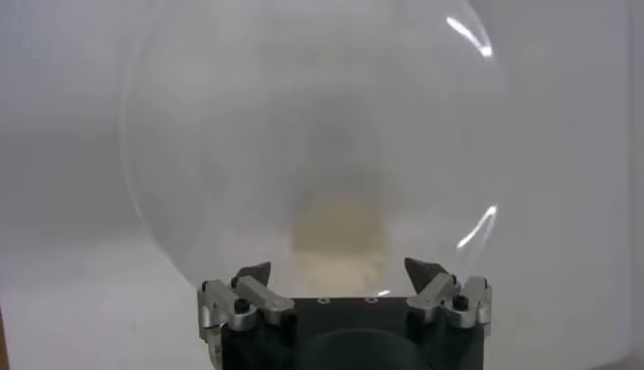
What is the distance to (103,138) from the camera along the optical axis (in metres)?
0.24

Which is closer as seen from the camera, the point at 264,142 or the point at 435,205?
the point at 264,142

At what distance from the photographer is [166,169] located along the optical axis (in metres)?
0.24

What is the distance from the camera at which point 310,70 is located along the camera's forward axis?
0.873ft

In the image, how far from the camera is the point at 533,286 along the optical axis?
13.20 inches

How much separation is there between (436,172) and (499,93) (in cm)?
9.9

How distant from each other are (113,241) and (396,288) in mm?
233

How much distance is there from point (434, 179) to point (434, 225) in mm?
42

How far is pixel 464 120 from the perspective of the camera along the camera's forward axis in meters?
0.30

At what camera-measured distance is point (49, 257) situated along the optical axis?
0.769ft

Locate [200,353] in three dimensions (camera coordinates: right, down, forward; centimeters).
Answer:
(-9.8, 12.9, 26.1)

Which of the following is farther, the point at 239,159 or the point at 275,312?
the point at 239,159

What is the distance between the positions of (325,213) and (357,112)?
0.09 metres

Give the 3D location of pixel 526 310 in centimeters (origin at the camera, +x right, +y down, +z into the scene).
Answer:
(20.6, 12.1, 33.5)

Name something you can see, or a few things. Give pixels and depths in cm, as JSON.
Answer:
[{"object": "white plate", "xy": [252, 121], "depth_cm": 25.8}]

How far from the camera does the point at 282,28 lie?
257mm

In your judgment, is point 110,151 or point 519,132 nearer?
point 110,151

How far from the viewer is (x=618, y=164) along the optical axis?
35.4cm
